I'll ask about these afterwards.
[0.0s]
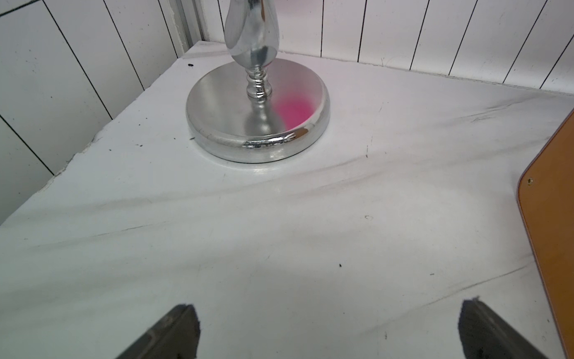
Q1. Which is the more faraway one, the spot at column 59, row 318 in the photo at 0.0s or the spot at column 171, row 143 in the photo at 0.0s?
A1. The spot at column 171, row 143 in the photo at 0.0s

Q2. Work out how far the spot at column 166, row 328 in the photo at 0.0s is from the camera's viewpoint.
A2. 8.6 centimetres

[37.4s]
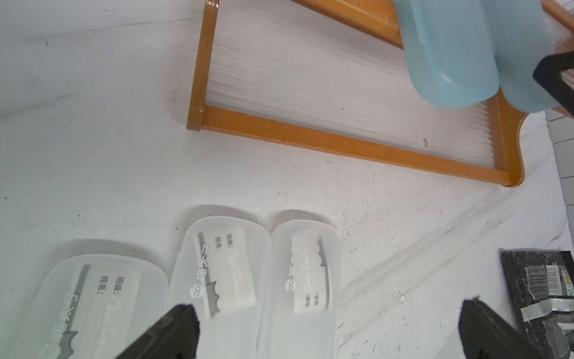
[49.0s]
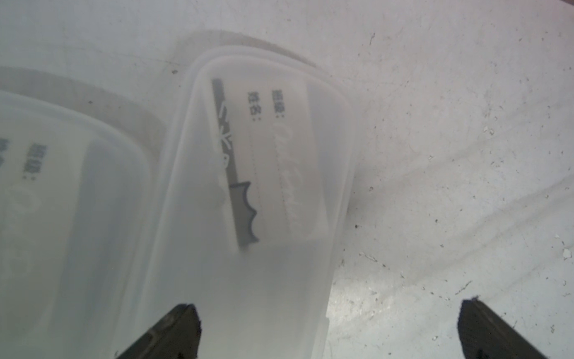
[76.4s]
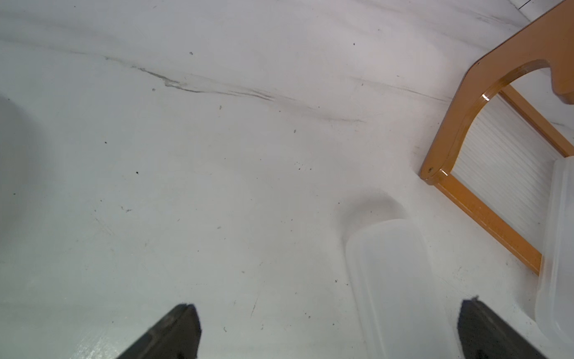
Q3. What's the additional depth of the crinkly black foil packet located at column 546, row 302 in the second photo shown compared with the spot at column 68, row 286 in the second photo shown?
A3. 18.2 centimetres

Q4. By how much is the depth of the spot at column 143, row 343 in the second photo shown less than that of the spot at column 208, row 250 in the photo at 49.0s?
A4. 4.4 centimetres

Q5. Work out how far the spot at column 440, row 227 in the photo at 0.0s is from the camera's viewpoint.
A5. 20.6 centimetres

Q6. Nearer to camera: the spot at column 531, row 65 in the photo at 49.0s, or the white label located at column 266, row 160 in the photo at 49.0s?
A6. The white label located at column 266, row 160 in the photo at 49.0s

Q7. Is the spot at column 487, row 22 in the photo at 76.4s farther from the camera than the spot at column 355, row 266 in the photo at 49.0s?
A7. Yes

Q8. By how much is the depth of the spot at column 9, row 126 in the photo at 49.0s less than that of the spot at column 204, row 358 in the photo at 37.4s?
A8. 14.2 centimetres

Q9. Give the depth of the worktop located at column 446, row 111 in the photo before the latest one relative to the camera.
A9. 14.1 centimetres

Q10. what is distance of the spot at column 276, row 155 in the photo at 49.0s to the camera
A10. 12.3 centimetres

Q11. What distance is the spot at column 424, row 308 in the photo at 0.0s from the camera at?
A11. 17.3 centimetres

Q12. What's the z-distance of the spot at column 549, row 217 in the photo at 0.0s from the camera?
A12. 18.3 centimetres

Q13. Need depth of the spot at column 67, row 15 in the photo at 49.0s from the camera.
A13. 10.4 centimetres

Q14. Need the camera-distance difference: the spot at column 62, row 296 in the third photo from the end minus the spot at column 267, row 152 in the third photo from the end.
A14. -7.0 centimetres

